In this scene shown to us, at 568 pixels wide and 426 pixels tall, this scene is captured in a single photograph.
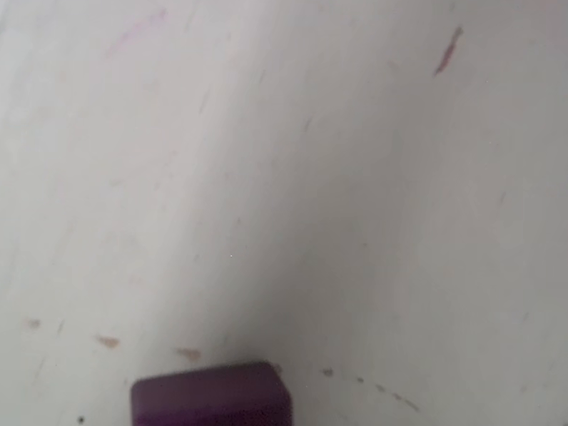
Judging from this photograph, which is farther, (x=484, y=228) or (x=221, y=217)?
(x=484, y=228)

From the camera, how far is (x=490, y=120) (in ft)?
0.364

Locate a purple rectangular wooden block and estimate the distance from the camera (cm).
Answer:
(211,424), 8.1 cm

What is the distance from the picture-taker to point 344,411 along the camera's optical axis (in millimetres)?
109

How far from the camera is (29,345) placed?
3.26 inches

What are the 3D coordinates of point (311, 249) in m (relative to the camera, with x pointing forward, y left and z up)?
(0.101, -0.005, -0.007)

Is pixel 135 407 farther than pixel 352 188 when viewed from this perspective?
No

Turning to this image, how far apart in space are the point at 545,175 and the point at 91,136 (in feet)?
0.323

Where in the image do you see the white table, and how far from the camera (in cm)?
[37,83], 7.8 cm

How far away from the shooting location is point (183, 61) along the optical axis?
0.086 m

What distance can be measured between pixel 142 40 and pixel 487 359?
0.331 ft

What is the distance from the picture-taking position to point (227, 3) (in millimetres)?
87

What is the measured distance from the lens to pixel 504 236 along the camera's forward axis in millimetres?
117

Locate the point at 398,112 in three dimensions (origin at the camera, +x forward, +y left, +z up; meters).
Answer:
(0.103, -0.022, 0.019)

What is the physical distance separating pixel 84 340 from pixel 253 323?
0.110 ft

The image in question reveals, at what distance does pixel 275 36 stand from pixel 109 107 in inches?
1.32

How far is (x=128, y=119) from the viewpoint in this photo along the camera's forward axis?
0.275ft

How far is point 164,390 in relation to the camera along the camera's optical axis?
0.283 feet
